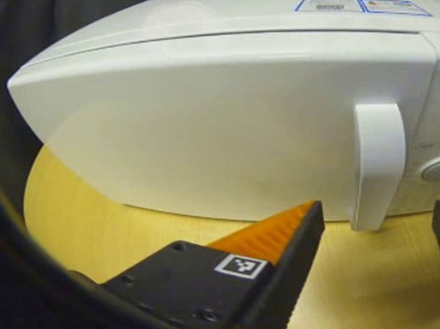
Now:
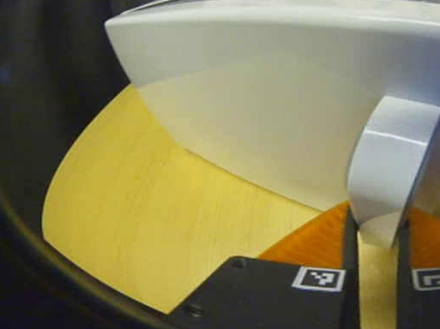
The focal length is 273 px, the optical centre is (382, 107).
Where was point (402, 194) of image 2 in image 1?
moved
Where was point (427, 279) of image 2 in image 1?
on the gripper
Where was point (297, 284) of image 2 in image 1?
on the gripper
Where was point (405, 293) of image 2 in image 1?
on the gripper
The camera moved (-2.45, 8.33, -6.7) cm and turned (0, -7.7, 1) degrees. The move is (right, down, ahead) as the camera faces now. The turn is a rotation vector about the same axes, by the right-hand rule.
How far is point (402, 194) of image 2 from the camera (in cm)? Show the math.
Match in image 1: it moved, so can't triangulate
Estimated depth ≈ 9.3 cm
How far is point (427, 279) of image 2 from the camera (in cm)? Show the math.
Match in image 1: it moves with the camera, so can't triangulate
Estimated depth ≈ 7.0 cm
